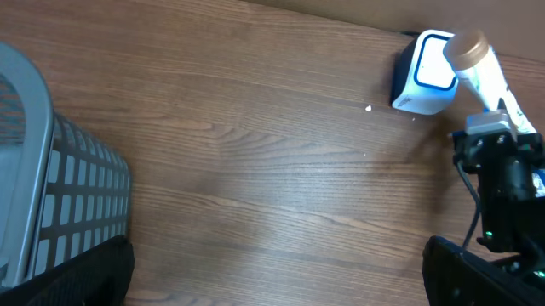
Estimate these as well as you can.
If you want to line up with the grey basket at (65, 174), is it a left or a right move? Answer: Left
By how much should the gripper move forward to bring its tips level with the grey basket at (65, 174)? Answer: 13.8 centimeters
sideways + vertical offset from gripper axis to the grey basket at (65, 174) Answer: 18.4 centimeters left and 5.0 centimeters down
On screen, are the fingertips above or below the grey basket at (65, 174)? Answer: Below
